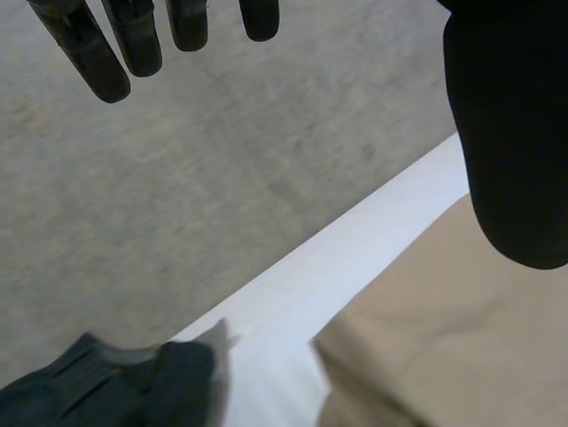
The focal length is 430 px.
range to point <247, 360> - 533 millimeters
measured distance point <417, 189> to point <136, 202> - 470 millimeters
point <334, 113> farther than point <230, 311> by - 106 millimeters
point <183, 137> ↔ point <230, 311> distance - 285 millimeters
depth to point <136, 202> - 672 millimeters
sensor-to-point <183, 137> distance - 688 millimeters
